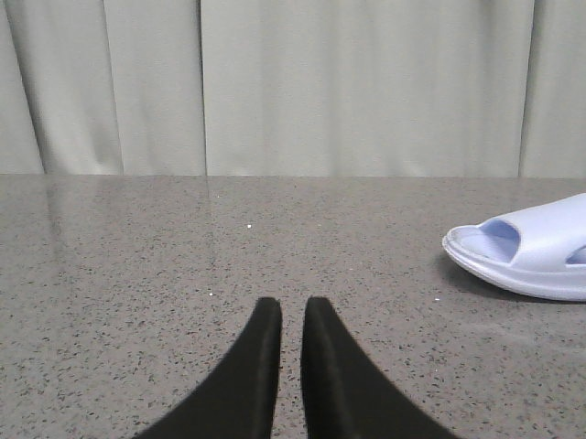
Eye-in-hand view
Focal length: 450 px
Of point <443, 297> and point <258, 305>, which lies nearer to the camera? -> point <258, 305>
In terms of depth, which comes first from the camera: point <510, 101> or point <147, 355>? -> point <147, 355>
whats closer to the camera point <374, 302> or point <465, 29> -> point <374, 302>
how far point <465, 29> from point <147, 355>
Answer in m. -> 0.529 metres
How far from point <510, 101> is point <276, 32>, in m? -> 0.317 metres
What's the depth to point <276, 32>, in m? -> 0.572 metres
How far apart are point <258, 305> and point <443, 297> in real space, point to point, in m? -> 0.256 metres
